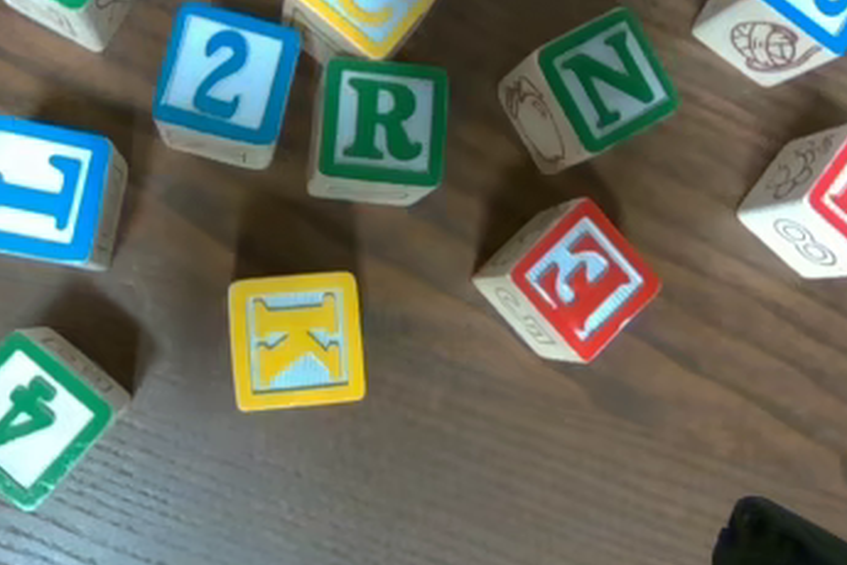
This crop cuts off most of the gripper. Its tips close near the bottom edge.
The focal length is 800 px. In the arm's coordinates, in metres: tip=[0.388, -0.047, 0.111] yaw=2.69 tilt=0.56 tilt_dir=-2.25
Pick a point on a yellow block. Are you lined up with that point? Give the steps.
Yellow block: pixel (298, 369)
Spot straight below the gripper: (267, 430)
Error right in the picture ~ 0.005 m
Error up in the picture ~ 0.018 m
Picture right, in the arm's axes = (cos(yaw), sin(yaw)) = (cos(2.69), sin(2.69)) = (-0.900, 0.436)
Picture up, in the arm's axes = (-sin(yaw), cos(yaw)) = (-0.436, -0.900)
Move = error right * picture right + error up * picture up = 0.005 * (-0.900, 0.436) + 0.018 * (-0.436, -0.900) = (-0.012, -0.014) m
New position = tip + move = (0.388, -0.047) + (-0.012, -0.014) = (0.376, -0.061) m
Distance to move = sqrt((-0.012)**2 + (-0.014)**2) = 0.018 m
Lined up (within 0.02 m)? 0.018 < 0.02, so yes
